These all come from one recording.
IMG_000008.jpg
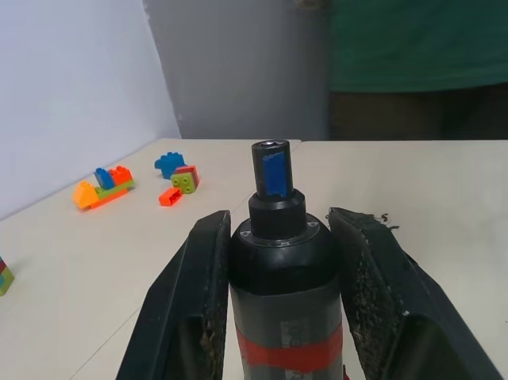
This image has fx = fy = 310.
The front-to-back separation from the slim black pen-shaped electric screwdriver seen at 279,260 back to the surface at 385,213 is 261 millimeters.
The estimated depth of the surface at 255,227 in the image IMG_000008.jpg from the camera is 87 millimeters.
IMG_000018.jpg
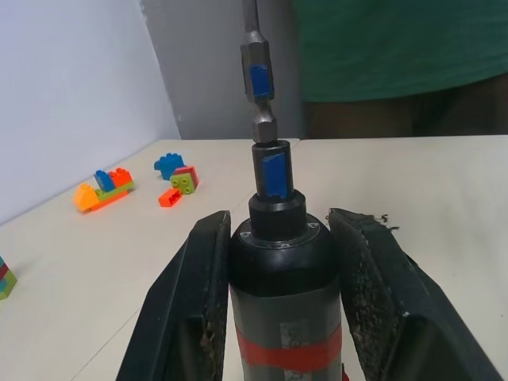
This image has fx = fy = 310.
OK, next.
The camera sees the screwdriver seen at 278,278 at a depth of 77 millimeters.
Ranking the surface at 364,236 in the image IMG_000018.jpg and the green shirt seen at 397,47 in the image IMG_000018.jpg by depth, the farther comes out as the green shirt seen at 397,47 in the image IMG_000018.jpg.
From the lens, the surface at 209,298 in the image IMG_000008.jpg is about 62 millimeters away.
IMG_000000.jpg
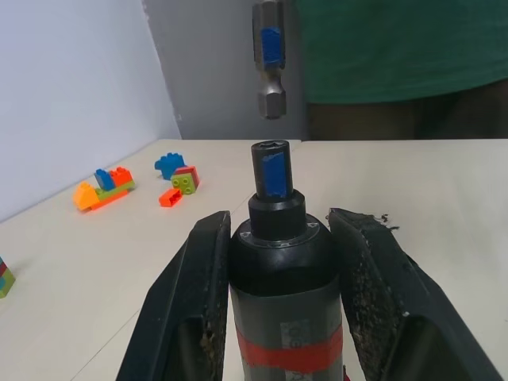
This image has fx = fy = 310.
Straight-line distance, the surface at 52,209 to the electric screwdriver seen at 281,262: 588 millimeters.
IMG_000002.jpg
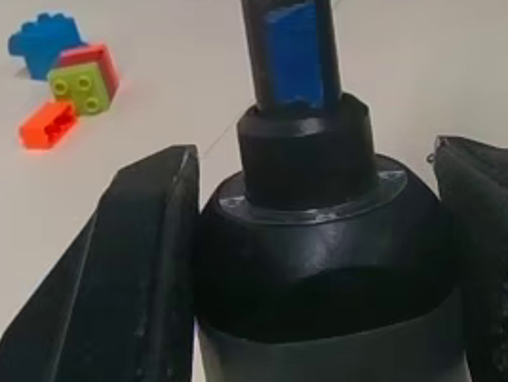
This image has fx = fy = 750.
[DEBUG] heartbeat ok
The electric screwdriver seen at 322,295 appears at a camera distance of 80 millimeters.
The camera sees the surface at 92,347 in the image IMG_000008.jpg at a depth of 252 millimeters.
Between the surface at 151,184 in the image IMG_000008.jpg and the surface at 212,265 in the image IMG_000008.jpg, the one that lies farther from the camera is the surface at 151,184 in the image IMG_000008.jpg.
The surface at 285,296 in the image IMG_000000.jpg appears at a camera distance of 81 millimeters.
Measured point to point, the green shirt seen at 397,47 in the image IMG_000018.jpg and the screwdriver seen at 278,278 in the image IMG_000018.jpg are 538 millimeters apart.
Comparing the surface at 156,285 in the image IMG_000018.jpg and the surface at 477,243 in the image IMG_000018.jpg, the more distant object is the surface at 477,243 in the image IMG_000018.jpg.
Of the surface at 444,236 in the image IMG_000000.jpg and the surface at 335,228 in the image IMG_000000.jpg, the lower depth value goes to the surface at 335,228 in the image IMG_000000.jpg.
